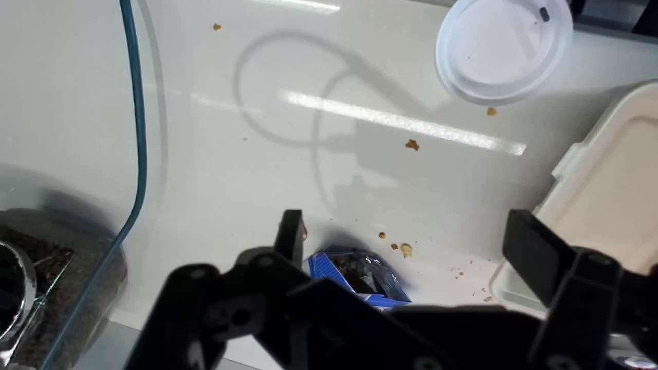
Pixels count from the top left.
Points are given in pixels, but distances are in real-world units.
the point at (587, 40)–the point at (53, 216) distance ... 66 cm
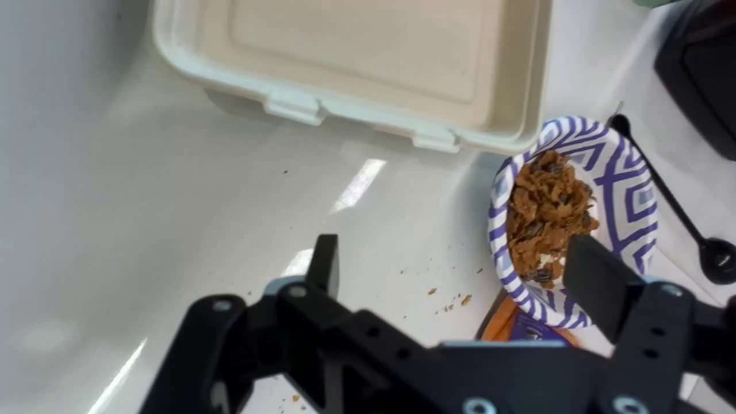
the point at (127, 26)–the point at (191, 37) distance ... 3 cm
